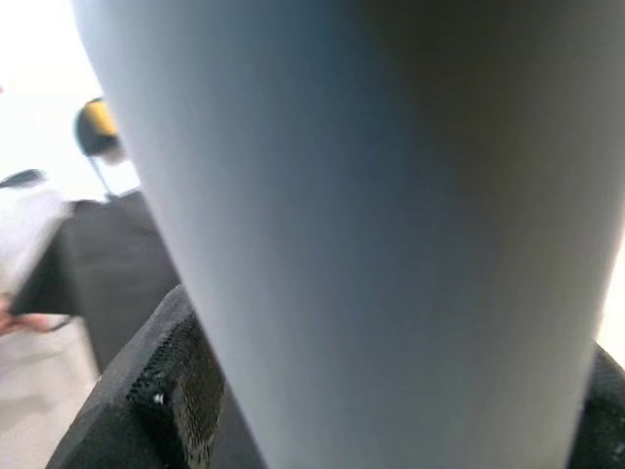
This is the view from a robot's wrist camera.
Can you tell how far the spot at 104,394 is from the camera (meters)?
Approx. 0.059 m.
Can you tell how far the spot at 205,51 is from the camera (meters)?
Approx. 0.041 m.
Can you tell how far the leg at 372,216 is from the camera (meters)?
Approx. 0.045 m.
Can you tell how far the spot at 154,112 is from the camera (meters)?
Approx. 0.045 m.
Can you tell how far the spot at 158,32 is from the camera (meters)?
Approx. 0.038 m.
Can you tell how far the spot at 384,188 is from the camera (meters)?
Approx. 0.044 m.
